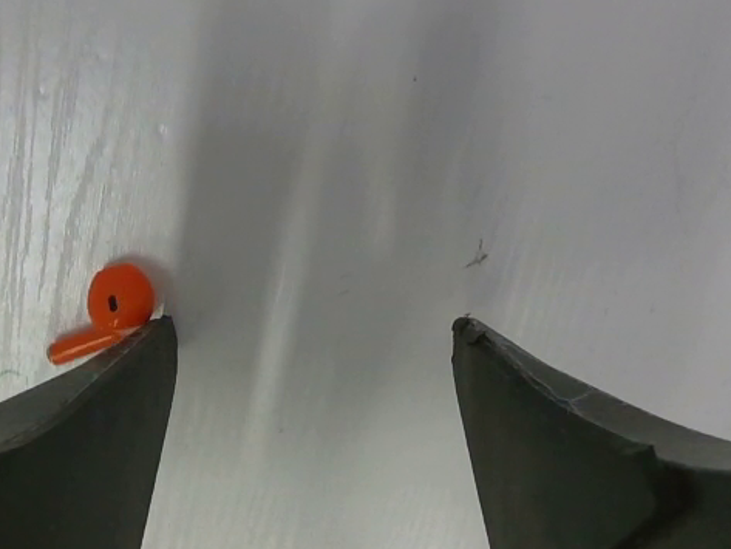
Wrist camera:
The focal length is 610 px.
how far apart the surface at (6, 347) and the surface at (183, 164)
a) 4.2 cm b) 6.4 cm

b) 6.4 cm

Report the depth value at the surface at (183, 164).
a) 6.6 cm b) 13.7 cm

b) 13.7 cm

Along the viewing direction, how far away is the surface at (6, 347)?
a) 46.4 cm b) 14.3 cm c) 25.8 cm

b) 14.3 cm

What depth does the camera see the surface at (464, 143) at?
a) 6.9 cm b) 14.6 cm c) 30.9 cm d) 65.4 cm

b) 14.6 cm

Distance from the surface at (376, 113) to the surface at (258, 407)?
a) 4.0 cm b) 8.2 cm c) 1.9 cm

b) 8.2 cm

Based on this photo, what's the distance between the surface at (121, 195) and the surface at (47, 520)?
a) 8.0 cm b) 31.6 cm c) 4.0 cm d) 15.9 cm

a) 8.0 cm

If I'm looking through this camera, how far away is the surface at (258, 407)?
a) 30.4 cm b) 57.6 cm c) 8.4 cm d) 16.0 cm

d) 16.0 cm

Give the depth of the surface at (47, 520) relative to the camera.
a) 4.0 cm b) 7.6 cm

b) 7.6 cm

